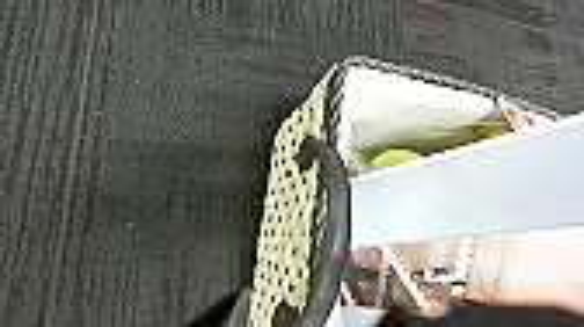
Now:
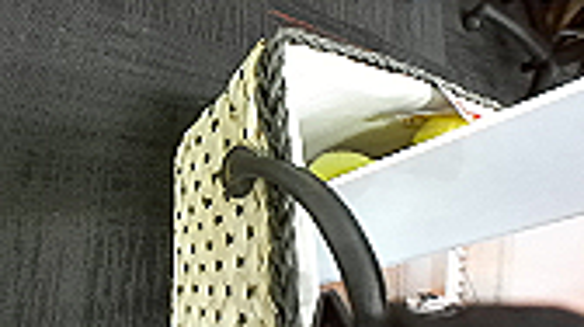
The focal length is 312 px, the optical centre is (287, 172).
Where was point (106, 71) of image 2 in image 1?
[237, 85]
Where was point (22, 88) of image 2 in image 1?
[162, 112]
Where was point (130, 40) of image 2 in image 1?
[258, 48]
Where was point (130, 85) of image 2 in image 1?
[262, 98]
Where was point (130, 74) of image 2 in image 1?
[261, 86]
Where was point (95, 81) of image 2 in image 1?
[228, 98]
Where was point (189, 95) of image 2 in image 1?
hidden
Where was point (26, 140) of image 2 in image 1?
[167, 168]
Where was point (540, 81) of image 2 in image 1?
out of view
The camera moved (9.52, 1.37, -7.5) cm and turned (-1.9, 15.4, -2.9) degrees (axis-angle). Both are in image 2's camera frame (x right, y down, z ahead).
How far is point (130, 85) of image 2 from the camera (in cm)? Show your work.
Match in image 1: (262, 98)
Lens distortion: small
With the camera's turn undone = (262, 98) rotated by (1.9, -15.4, 2.9) degrees = (177, 79)
Disparity in x = 177 - 130 = 47 px
Pixels from centre = 177 - 287 = -110 px
Depth = (focal length * move right - pixels from centre * move ahead) / disparity = (312 * 9.52 - (-110) * (-7.5)) / 47 = (2970.24 - 825) / 47 = 2145.24 / 47 = 45.6 cm
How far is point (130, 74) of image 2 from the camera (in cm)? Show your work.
Match in image 1: (261, 86)
Lens distortion: small
With the camera's turn undone = (261, 86) rotated by (1.9, -15.4, 2.9) degrees = (177, 66)
Disparity in x = 177 - 130 = 47 px
Pixels from centre = 177 - 287 = -110 px
Depth = (focal length * move right - pixels from centre * move ahead) / disparity = (312 * 9.52 - (-110) * (-7.5)) / 47 = (2970.24 - 825) / 47 = 2145.24 / 47 = 45.6 cm
